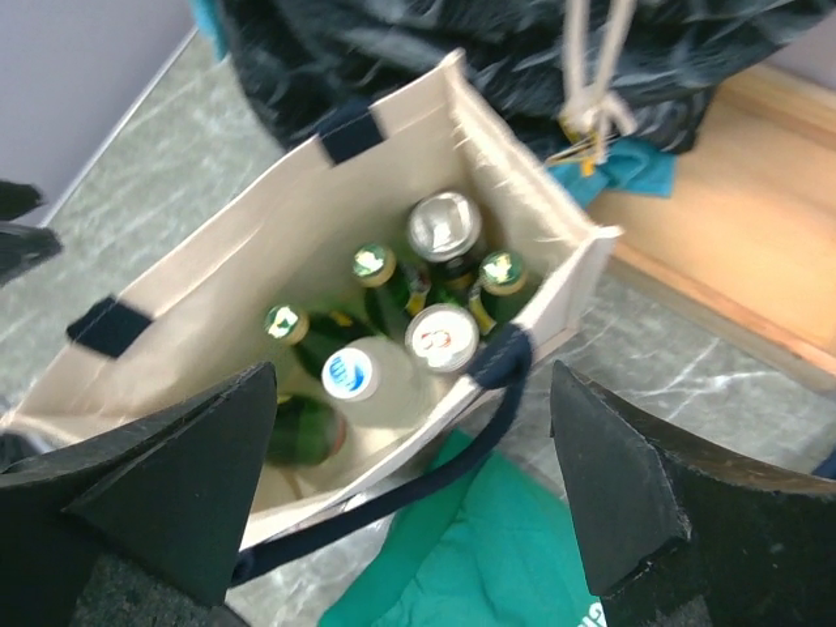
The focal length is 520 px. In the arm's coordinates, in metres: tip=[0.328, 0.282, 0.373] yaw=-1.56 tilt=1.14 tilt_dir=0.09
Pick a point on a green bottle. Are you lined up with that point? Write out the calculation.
Green bottle: at (308, 431)
Spot straight below the gripper: (454, 404)
Error right in the picture: about -0.141 m
Error up in the picture: about -0.009 m
Picture right, in the arm's axes = (cos(yaw), sin(yaw)) = (cos(-1.56), sin(-1.56)) = (0.011, -1.000)
Picture up, in the arm's axes = (-sin(yaw), cos(yaw)) = (1.000, 0.011)
Move = error right * picture right + error up * picture up = -0.141 * (0.011, -1.000) + (-0.009) * (1.000, 0.011) = (-0.011, 0.141) m
Target = tip + move = (0.328, 0.282) + (-0.011, 0.141) = (0.317, 0.423) m
Length of the move = sqrt((-0.011)^2 + 0.141^2) = 0.141 m
Lined up (within 0.02 m)? 0.141 >= 0.02, so no
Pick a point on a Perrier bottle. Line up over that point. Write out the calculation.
Perrier bottle: at (506, 286)
Spot straight below the gripper: (454, 404)
Error right in the picture: about 0.026 m
Error up in the picture: about 0.080 m
Picture right, in the arm's axes = (cos(yaw), sin(yaw)) = (cos(-1.56), sin(-1.56)) = (0.011, -1.000)
Picture up, in the arm's axes = (-sin(yaw), cos(yaw)) = (1.000, 0.011)
Move = error right * picture right + error up * picture up = 0.026 * (0.011, -1.000) + 0.080 * (1.000, 0.011) = (0.080, -0.025) m
Target = tip + move = (0.328, 0.282) + (0.080, -0.025) = (0.408, 0.257) m
Length of the move = sqrt(0.080^2 + (-0.025)^2) = 0.084 m
Lined up before the move (within 0.02 m)? 0.084 >= 0.02, so no
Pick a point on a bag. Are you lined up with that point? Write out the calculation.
Bag: at (184, 329)
Spot straight below the gripper: (454, 404)
Error right in the picture: about -0.181 m
Error up in the picture: about 0.052 m
Picture right, in the arm's axes = (cos(yaw), sin(yaw)) = (cos(-1.56), sin(-1.56)) = (0.011, -1.000)
Picture up, in the arm's axes = (-sin(yaw), cos(yaw)) = (1.000, 0.011)
Move = error right * picture right + error up * picture up = -0.181 * (0.011, -1.000) + 0.052 * (1.000, 0.011) = (0.050, 0.182) m
Target = tip + move = (0.328, 0.282) + (0.050, 0.182) = (0.378, 0.464) m
Length of the move = sqrt(0.050^2 + 0.182^2) = 0.189 m
Lined up (within 0.02 m)? 0.189 >= 0.02, so no
